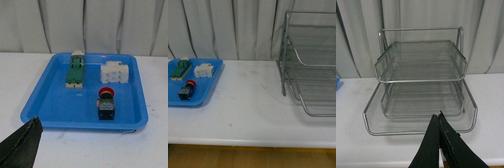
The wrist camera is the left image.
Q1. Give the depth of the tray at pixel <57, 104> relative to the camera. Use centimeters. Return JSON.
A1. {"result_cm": 50.9}

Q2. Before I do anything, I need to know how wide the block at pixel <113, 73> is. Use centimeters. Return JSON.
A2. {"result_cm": 7.5}

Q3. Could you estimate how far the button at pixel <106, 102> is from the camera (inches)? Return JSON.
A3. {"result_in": 18.6}

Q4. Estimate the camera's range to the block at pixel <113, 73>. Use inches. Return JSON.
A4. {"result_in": 22.9}

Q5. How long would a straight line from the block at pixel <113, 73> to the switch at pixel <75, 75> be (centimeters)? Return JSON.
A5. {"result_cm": 10.4}

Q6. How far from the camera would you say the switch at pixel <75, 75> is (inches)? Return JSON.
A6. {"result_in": 22.5}

